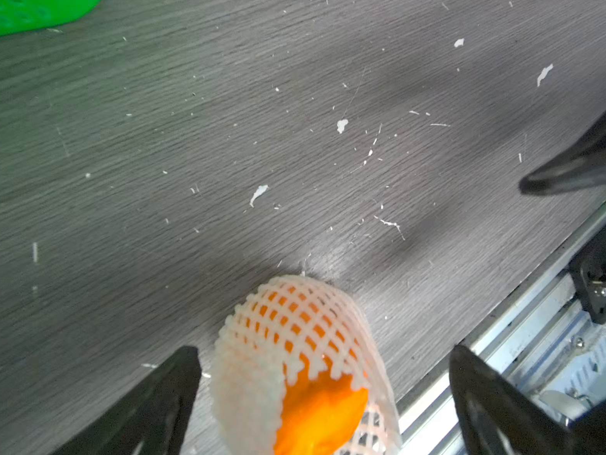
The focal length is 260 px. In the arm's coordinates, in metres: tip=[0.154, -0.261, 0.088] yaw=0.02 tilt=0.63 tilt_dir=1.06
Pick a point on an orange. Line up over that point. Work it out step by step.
Orange: at (321, 417)
Going straight down, the gripper lands at: (304, 345)
Gap right in the image ≈ 0.004 m
Gap up in the image ≈ -0.022 m
Image right, in the arm's axes = (cos(yaw), sin(yaw)) = (cos(0.02), sin(0.02)) = (1.000, 0.020)
Image up, in the arm's axes = (-sin(yaw), cos(yaw)) = (-0.020, 1.000)
Move = gap right × image right + gap up × image up = 0.004 × (1.000, 0.020) + (-0.022) × (-0.020, 1.000) = (0.004, -0.022) m
Target = tip + move = (0.154, -0.261) + (0.004, -0.022) = (0.158, -0.283) m
Distance to move = √(0.004² + (-0.022)²) = 0.022 m
Lined up before the move (within 0.02 m)? 0.022 ≥ 0.02, so no
